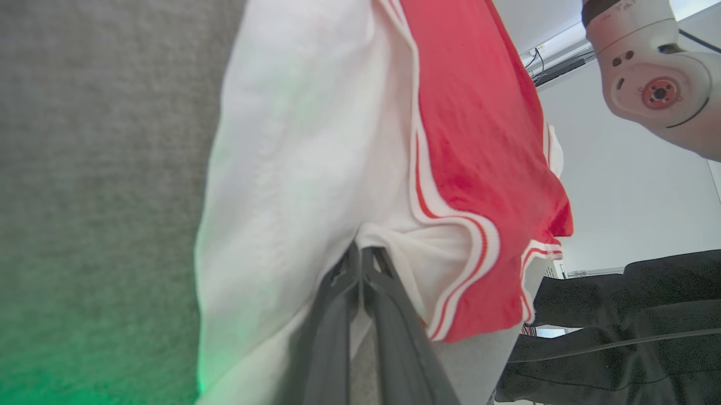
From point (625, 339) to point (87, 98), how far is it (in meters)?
0.738

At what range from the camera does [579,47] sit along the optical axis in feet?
3.627

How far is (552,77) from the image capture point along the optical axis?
1.166 meters

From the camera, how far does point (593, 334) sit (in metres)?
0.522

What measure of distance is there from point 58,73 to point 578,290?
959 mm

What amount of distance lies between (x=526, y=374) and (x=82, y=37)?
2.532 feet

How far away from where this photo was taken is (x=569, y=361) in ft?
1.703

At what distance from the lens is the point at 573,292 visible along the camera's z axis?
719 mm

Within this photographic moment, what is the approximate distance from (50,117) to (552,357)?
0.753 m

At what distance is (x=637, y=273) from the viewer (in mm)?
635

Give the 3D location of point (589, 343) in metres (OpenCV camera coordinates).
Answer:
(0.446, 0.287, 0.515)

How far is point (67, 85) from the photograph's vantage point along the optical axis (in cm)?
5.3

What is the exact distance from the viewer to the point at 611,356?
0.472 m

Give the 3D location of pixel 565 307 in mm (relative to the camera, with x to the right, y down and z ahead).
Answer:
(551, 301, 719)

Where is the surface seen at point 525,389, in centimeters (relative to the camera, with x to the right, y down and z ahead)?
(35.2, 40.9, 56.4)

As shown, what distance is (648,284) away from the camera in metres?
0.599

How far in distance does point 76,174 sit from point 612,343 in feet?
2.407

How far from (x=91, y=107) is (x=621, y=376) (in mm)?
718
